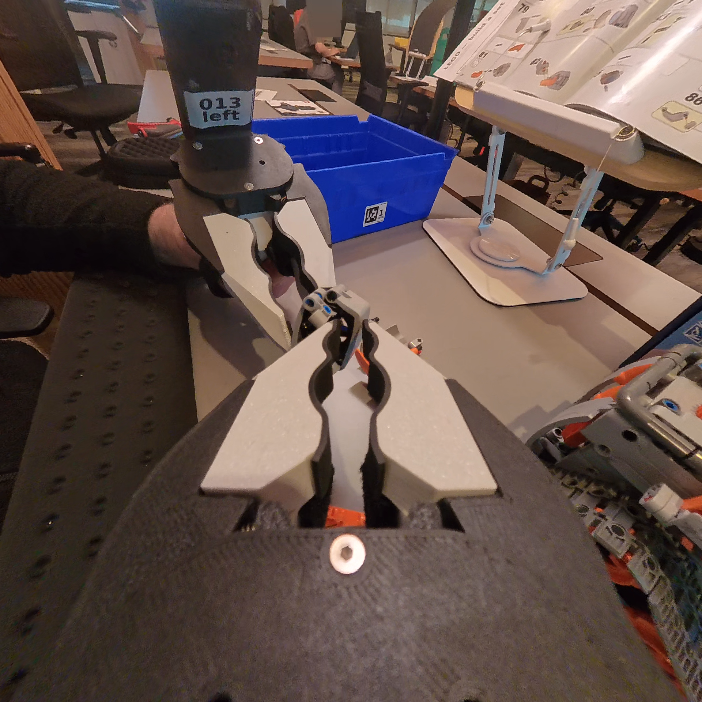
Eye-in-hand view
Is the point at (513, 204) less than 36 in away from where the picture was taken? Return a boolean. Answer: True
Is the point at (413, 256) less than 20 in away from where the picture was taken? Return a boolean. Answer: True
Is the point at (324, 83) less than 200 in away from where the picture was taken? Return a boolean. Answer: True
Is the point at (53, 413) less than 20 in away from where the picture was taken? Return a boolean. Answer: True
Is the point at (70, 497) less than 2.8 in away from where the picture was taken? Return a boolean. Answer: False
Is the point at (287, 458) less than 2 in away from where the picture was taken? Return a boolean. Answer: False
